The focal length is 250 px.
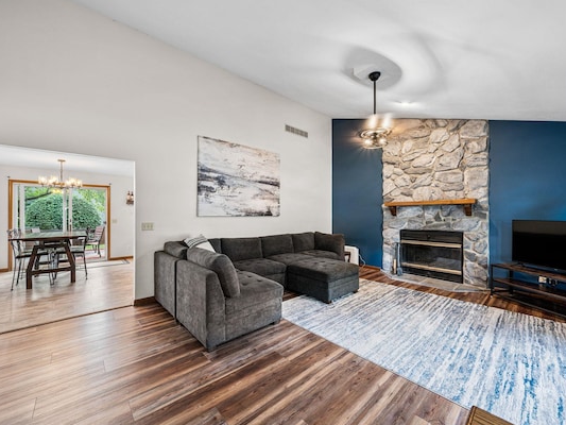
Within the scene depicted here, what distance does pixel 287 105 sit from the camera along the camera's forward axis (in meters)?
5.18

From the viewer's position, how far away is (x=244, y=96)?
4457mm

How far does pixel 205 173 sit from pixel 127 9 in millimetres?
2166

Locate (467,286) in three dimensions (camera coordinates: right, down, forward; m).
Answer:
(3.16, 1.26, 4.33)

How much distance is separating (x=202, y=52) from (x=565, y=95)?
469cm

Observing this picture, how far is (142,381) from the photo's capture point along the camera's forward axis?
1.89m

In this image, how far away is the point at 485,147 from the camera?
14.0 ft

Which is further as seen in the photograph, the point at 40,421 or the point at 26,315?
the point at 26,315

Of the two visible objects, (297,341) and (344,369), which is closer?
(344,369)

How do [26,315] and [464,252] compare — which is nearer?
[26,315]

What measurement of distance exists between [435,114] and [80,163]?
269 inches

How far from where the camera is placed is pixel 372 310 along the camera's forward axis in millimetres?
3240

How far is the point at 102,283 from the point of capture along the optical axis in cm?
430

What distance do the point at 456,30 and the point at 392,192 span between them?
332 cm

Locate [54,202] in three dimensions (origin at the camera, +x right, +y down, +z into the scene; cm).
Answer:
(-563, -26, 616)

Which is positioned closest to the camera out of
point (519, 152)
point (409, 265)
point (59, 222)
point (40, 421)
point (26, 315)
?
point (40, 421)

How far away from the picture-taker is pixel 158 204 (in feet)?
11.6

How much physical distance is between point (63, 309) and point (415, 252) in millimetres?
5790

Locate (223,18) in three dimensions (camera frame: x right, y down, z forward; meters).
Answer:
(-0.70, -2.29, 2.92)

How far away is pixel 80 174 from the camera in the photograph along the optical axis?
6.20 m

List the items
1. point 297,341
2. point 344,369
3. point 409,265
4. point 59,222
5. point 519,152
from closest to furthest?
point 344,369 < point 297,341 < point 519,152 < point 409,265 < point 59,222

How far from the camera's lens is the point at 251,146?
15.0 feet

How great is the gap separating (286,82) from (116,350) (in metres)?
4.39
